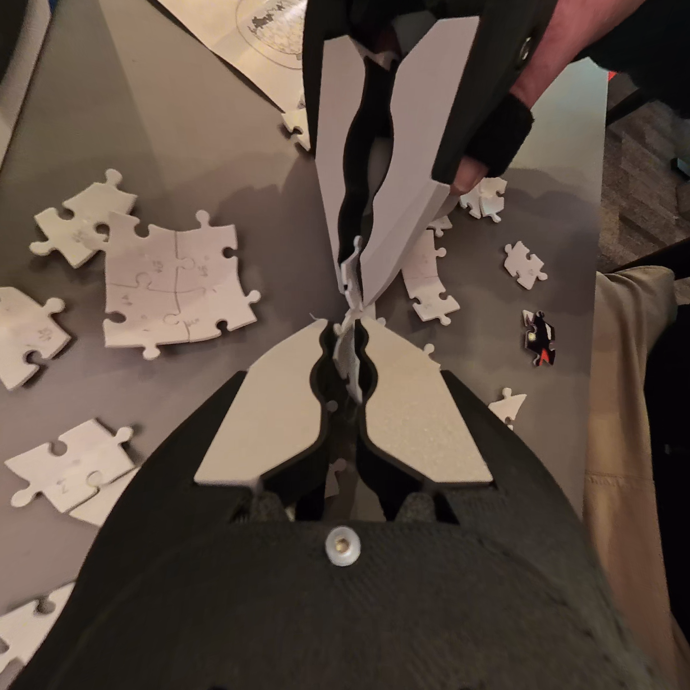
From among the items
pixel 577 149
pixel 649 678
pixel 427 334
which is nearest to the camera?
pixel 649 678

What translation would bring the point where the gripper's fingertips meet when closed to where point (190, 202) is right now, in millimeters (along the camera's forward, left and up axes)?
(-2, 75, 59)

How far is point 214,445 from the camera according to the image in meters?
0.070

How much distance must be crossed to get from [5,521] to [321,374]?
0.125 meters

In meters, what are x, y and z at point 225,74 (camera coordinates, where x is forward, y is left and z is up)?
(0.156, 0.064, 0.146)

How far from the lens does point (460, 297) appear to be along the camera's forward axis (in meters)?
0.187

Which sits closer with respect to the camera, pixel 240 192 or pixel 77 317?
pixel 77 317

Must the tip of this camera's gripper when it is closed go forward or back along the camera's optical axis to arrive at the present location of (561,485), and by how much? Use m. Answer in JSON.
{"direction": "forward", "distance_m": 0.049}

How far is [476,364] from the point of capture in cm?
18.3

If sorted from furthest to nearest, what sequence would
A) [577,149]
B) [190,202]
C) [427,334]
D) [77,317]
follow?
[577,149]
[427,334]
[190,202]
[77,317]

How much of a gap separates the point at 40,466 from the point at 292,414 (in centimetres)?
10.7

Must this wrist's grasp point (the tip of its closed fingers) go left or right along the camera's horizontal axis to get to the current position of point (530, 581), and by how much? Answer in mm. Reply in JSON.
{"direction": "right", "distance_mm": 29}

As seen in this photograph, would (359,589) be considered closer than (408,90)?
Yes

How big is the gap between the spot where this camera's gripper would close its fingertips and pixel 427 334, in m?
0.059

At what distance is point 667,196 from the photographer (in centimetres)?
168.2

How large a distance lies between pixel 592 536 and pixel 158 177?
36.2 centimetres

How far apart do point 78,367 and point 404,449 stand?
132 millimetres

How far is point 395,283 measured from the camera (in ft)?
0.566

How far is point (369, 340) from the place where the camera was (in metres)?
0.109

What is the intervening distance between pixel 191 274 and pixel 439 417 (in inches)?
4.90

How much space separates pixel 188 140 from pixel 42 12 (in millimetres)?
70

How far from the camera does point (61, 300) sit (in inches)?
4.66

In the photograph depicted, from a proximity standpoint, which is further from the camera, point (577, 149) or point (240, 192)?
point (577, 149)

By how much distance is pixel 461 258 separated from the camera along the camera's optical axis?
0.630 feet

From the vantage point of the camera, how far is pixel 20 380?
0.353 feet

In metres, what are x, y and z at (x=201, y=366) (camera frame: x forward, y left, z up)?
(0.132, 0.065, -0.010)

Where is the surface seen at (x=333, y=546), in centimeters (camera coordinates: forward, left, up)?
(5.1, 0.2, -3.5)
